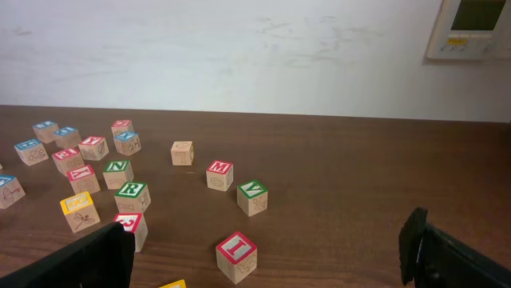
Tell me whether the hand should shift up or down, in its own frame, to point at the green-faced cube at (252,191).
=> Down
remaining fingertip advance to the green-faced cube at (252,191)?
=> About 20.5 cm
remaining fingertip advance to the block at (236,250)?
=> About 11.6 cm
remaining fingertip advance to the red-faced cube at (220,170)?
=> About 24.8 cm
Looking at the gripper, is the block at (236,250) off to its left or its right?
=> Left
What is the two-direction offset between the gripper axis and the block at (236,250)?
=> 1.7 cm left, then 13.0 cm down
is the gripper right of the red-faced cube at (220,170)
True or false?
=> True
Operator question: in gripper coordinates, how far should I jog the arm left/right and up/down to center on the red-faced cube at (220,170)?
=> 4.8 cm left, then 11.8 cm down
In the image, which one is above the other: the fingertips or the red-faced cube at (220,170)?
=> The red-faced cube at (220,170)
